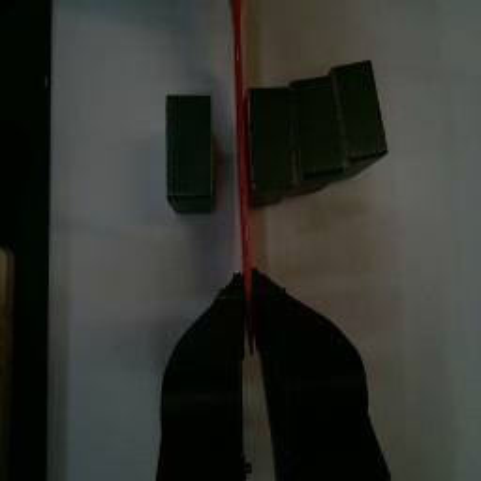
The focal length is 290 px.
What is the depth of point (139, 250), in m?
0.151
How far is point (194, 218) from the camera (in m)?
0.153
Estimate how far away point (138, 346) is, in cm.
14.9
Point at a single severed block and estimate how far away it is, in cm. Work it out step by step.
Pixel: (190, 151)
Edges: (168, 155), (211, 155)
Span in pixels = 211 - 168 = 43 px
Real span ≈ 1.8 cm
Distance from the camera = focal length × real span / span in pixels = 290 × 1.8 / 43 = 12.1 cm
